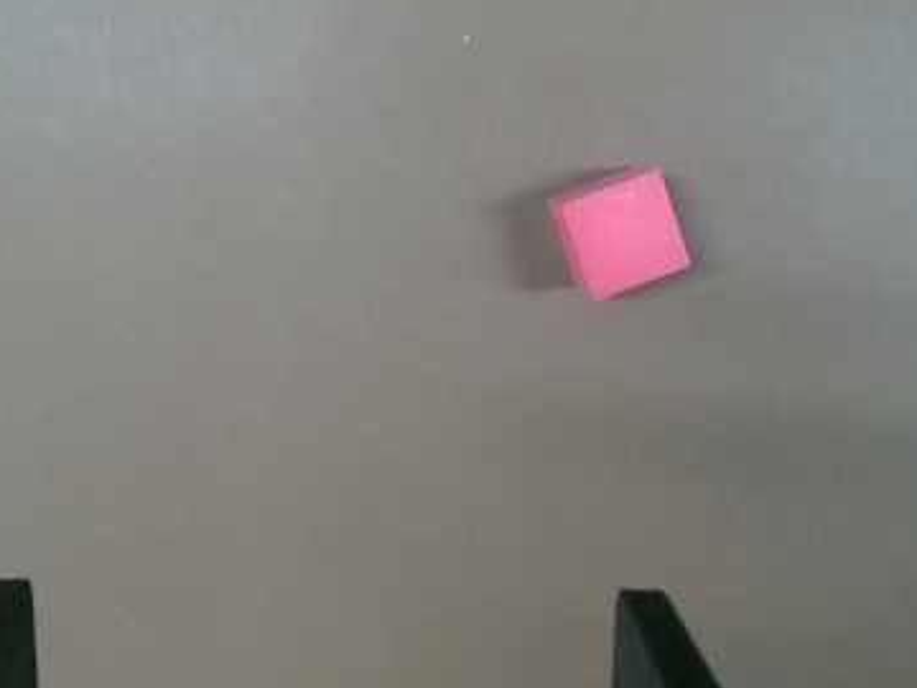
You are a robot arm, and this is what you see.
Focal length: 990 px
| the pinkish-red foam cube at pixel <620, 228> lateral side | Right |
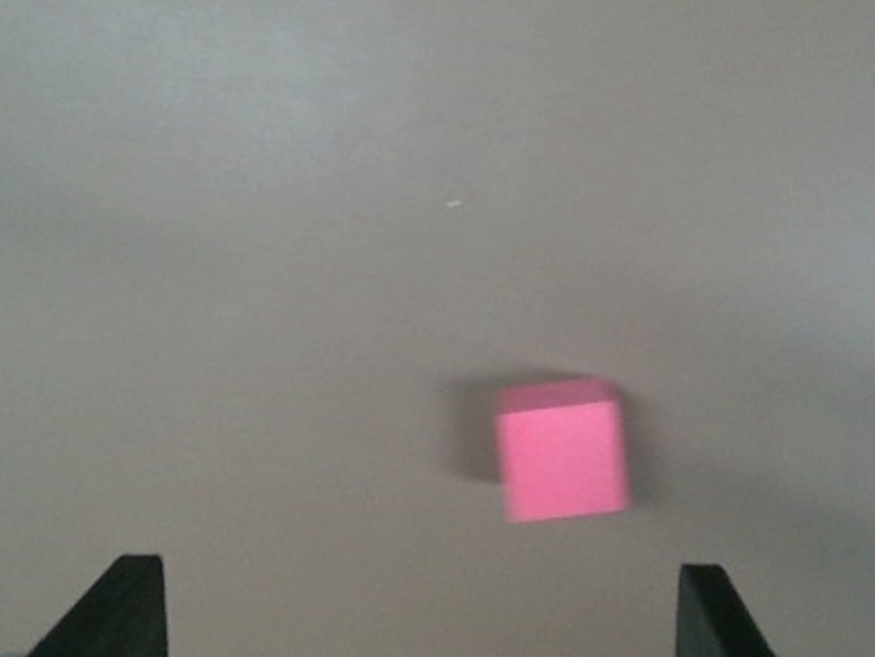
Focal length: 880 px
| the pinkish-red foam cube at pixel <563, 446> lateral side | Right |
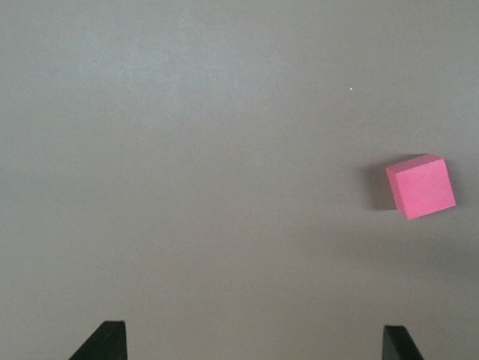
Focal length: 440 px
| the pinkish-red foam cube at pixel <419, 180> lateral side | Right |
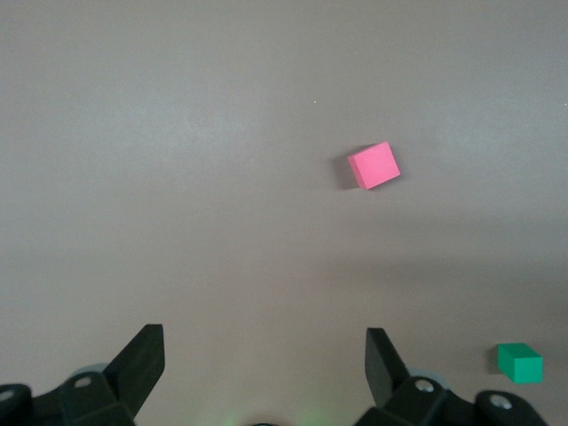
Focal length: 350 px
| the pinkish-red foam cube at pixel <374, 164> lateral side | Right |
